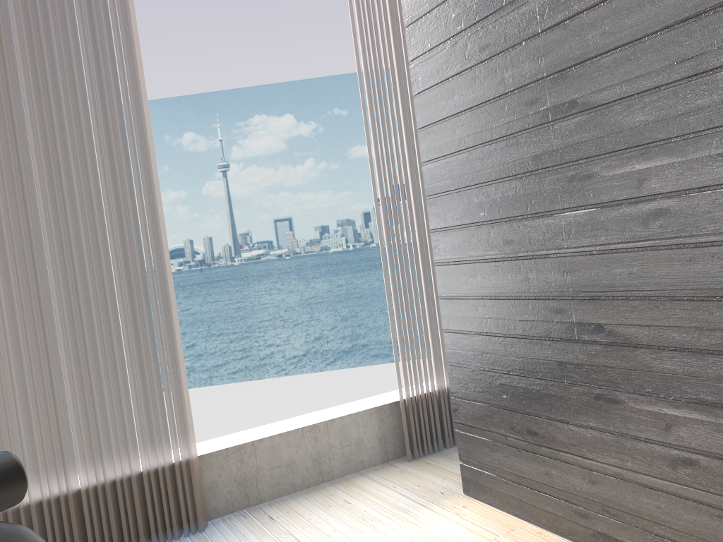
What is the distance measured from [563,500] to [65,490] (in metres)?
1.66

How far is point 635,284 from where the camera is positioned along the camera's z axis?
161cm

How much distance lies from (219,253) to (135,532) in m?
30.1

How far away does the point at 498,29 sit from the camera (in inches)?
75.3

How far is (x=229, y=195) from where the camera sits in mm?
31496

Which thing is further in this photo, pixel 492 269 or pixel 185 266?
pixel 185 266

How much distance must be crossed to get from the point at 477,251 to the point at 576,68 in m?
0.68

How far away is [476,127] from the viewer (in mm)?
2058

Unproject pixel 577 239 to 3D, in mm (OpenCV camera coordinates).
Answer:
(605, -88, 1756)

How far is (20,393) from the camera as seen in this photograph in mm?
2085

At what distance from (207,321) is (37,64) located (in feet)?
100

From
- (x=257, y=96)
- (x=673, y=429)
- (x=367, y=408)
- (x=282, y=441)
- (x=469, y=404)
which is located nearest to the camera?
(x=673, y=429)

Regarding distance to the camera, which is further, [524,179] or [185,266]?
[185,266]

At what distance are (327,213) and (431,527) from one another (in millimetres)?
29654

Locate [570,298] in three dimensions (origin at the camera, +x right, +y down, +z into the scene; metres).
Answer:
(0.60, 0.08, 1.81)

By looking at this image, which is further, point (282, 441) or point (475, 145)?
point (282, 441)

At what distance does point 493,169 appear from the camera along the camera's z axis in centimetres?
201

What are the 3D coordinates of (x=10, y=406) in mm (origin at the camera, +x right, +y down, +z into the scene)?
(-1163, 451, 2078)

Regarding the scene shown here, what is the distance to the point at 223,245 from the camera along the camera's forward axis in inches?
1244

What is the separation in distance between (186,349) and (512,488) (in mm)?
31314

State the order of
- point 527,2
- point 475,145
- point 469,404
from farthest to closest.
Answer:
point 469,404, point 475,145, point 527,2

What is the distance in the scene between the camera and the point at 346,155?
31.4 m

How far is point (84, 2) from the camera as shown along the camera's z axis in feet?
7.27
